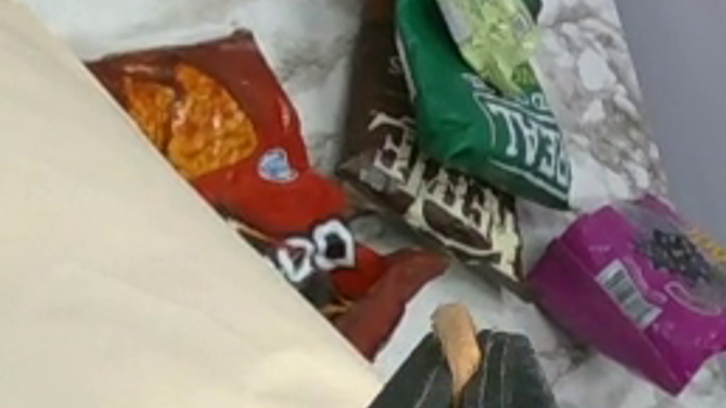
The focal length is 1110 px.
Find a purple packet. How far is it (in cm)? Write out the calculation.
Pixel: (654, 294)
Edges: (569, 229), (721, 350)
Size in the image = sqrt((721 - 569)**2 + (350 - 229)**2) = 194 px
Real size ~ 12.5 cm
Distance = focal length * real size / size in the image = 1110 * 12.5 / 194 = 71.5 cm
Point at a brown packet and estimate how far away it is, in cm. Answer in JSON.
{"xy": [395, 181], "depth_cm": 63.2}
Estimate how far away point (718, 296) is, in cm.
74.5
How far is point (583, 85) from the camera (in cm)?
90.6
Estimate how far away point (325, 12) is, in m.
0.677
